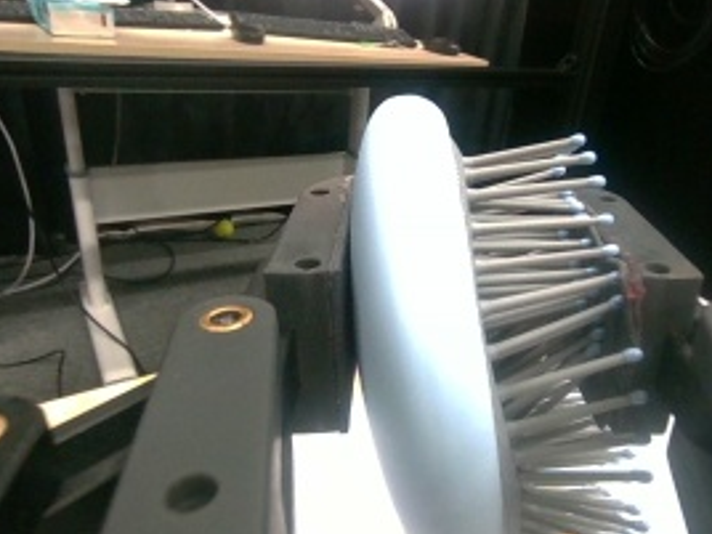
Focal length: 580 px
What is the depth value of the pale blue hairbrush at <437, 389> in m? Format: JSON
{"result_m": 0.08}
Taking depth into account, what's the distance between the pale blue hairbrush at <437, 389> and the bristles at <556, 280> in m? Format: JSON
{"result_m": 0.03}
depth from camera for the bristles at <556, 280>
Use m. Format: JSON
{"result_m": 0.10}
